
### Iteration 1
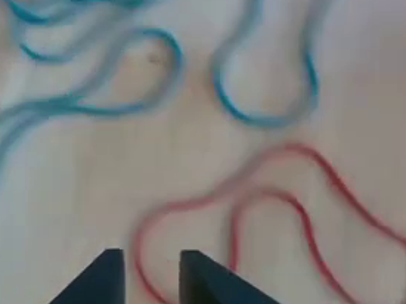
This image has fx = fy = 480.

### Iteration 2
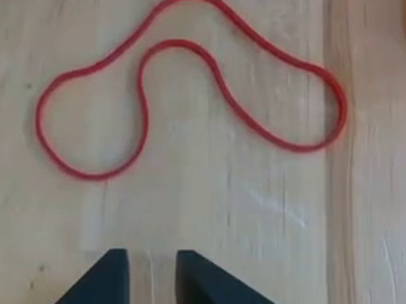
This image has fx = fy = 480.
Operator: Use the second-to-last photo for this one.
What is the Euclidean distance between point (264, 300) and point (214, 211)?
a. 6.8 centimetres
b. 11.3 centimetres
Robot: b
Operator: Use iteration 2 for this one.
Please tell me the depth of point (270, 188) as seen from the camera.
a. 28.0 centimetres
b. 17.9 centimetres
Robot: b
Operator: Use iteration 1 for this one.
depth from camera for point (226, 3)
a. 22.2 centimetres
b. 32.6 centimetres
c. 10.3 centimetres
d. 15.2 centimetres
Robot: a
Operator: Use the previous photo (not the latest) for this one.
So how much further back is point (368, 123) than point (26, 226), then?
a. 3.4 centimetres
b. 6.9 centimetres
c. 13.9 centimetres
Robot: a
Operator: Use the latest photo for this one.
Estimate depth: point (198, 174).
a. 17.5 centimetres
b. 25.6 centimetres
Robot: a
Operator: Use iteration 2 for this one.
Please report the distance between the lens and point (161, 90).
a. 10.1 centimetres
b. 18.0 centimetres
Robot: b
